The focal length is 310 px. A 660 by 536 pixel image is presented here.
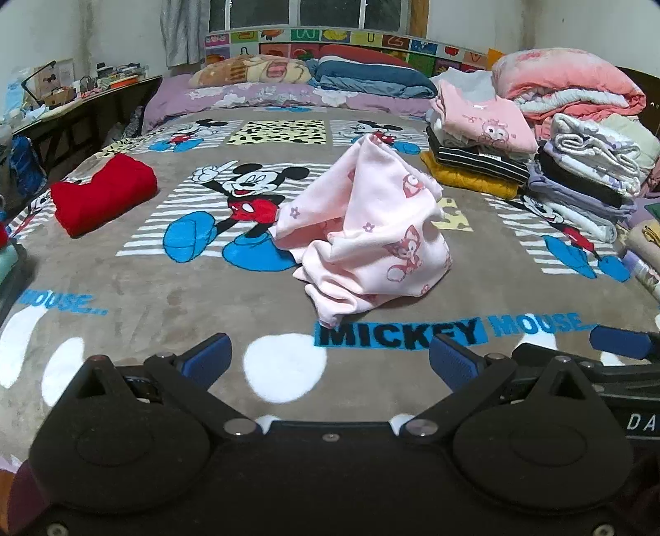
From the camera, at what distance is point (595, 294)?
0.323 m

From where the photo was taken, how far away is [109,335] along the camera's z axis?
0.241 metres

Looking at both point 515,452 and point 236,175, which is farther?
point 236,175

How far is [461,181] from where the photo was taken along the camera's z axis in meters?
0.543

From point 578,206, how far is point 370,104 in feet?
3.090

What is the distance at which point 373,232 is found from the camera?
0.260 m

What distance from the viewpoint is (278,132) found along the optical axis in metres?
0.807

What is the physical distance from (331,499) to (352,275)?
0.805ft

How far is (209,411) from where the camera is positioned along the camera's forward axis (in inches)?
2.41

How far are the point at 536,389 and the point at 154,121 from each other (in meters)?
1.608

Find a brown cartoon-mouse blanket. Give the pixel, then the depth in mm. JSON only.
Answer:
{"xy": [164, 297], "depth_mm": 289}

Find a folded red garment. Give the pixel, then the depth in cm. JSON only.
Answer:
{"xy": [103, 198], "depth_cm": 39.2}

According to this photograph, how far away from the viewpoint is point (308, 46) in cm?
138.6

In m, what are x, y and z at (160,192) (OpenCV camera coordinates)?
(-0.314, -0.133, 0.491)

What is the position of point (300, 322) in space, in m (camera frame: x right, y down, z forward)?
(-0.029, 0.053, 0.281)

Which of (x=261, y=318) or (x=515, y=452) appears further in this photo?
(x=261, y=318)

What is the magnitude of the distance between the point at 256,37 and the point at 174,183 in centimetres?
138.1

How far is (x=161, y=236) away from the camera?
0.376 meters

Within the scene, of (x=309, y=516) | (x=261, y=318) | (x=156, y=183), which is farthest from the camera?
(x=156, y=183)
